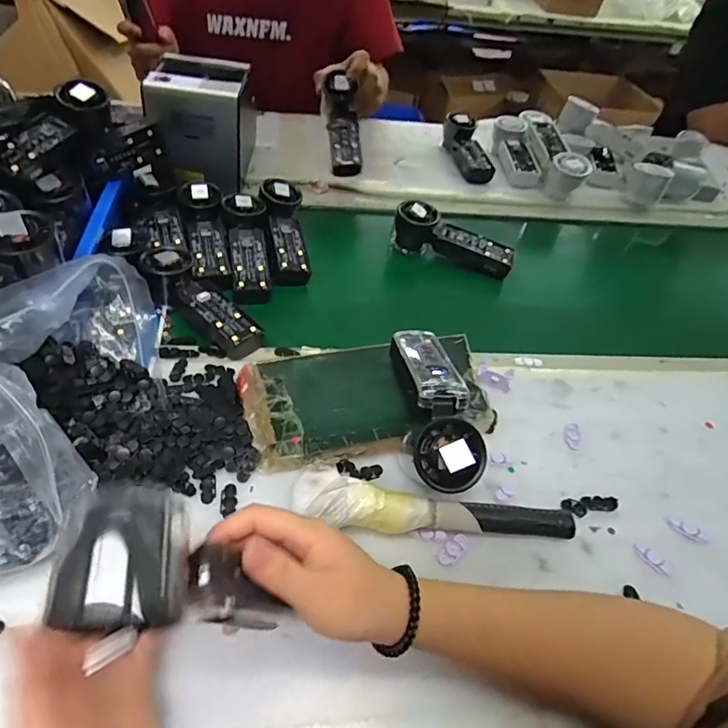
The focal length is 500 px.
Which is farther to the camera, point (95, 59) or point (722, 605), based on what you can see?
point (95, 59)

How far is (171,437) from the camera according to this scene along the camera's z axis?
0.414m

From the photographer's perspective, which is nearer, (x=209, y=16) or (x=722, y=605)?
(x=722, y=605)

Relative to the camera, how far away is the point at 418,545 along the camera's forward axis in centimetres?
39.4

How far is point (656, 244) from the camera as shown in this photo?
3.106 feet

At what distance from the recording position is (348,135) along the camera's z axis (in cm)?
73.5

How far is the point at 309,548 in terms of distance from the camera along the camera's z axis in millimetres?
289

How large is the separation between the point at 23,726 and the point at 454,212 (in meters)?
0.795

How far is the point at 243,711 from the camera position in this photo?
31.0 cm

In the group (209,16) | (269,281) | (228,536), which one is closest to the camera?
(228,536)

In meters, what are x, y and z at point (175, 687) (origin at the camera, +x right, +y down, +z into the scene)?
(-0.121, 0.206, 0.308)

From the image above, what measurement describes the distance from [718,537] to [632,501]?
2.51 inches

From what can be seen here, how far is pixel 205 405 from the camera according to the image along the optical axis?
44.9 centimetres

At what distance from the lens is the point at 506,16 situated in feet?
7.688

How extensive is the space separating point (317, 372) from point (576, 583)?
27.3cm

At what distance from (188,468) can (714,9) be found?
173.0 centimetres

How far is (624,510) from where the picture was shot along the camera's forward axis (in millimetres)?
454

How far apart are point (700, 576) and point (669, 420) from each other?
0.160 meters

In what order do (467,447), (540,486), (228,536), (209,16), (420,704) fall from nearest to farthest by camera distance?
(228,536), (420,704), (467,447), (540,486), (209,16)

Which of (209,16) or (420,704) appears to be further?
(209,16)

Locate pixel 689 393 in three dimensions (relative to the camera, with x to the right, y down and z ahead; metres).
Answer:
(0.337, 0.031, 0.560)

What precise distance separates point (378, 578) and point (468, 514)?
0.411ft

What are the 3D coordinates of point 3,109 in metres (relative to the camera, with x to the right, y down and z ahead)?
(-0.377, -0.266, 0.481)
